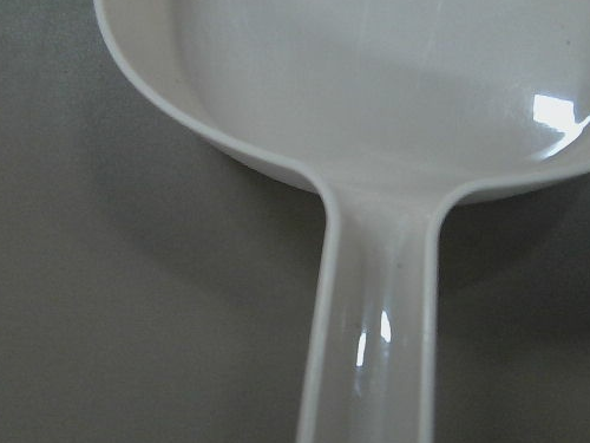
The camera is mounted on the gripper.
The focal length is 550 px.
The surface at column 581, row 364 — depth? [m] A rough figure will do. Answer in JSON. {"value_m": 0.20}
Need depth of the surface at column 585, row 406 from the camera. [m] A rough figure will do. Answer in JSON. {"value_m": 0.20}
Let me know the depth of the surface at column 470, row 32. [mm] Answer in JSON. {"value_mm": 227}
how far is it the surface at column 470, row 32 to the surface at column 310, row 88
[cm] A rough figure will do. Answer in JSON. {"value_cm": 7}
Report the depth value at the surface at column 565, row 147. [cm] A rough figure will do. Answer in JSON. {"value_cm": 21}
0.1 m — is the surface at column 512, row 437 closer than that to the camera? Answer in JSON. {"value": false}
